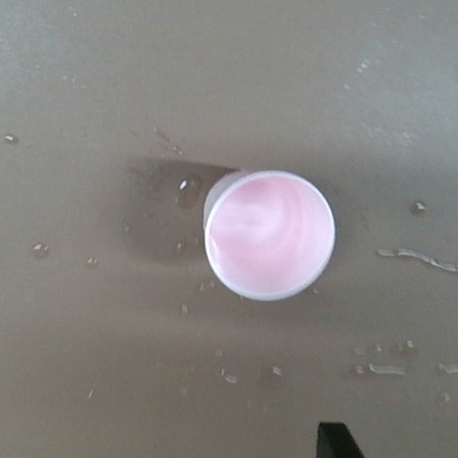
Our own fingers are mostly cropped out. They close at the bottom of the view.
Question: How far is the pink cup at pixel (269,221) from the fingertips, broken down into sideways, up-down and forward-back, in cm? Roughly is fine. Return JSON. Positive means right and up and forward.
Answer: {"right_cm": 6, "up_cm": 6, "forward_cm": 23}

